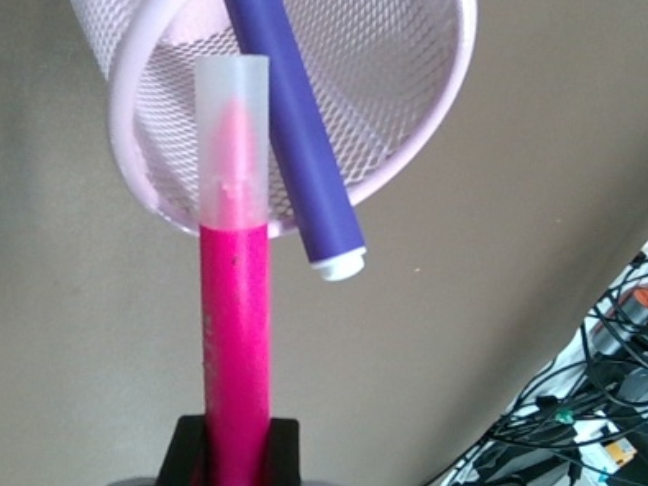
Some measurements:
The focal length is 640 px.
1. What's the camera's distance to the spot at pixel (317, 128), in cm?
Approx. 16.5 centimetres.
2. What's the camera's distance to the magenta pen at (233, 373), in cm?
Approx. 13.7 centimetres.
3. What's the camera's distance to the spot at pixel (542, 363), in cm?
Approx. 78.0 centimetres.
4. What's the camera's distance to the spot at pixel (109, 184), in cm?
Approx. 26.1 centimetres.
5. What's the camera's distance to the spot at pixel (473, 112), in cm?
Approx. 34.6 centimetres.
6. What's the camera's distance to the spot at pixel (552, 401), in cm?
Approx. 91.0 centimetres.
